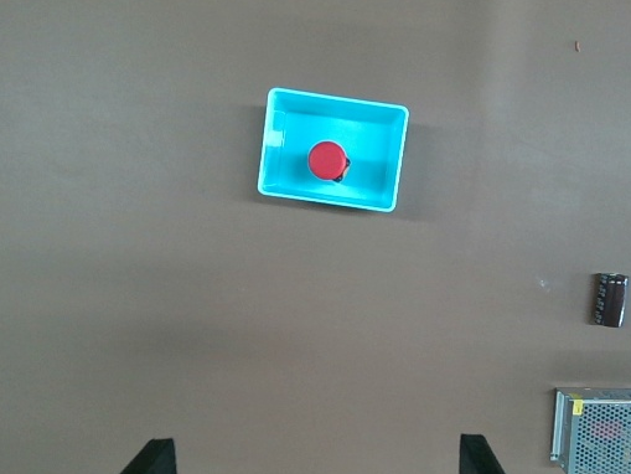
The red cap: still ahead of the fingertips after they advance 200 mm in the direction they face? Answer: Yes.
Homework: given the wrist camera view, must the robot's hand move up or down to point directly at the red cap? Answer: up
